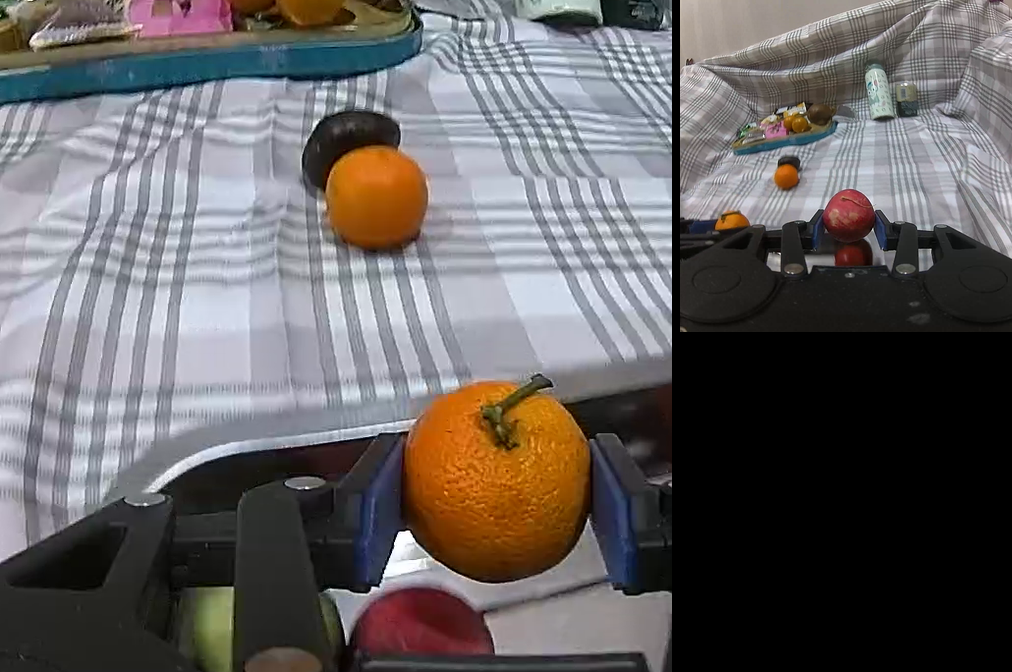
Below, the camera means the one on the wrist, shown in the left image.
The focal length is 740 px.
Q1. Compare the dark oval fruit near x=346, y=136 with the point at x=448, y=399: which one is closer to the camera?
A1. The point at x=448, y=399 is closer to the camera.

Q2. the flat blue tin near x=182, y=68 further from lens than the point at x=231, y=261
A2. Yes

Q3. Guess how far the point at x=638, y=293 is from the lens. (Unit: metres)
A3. About 0.271 m from the camera.

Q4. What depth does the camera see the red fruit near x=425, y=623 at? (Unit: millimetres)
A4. 163 mm, roughly.

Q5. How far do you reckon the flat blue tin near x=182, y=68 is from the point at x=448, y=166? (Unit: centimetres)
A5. The distance is about 16.4 cm.

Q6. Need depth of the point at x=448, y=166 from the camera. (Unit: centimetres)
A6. I'd estimate 33.5 cm.

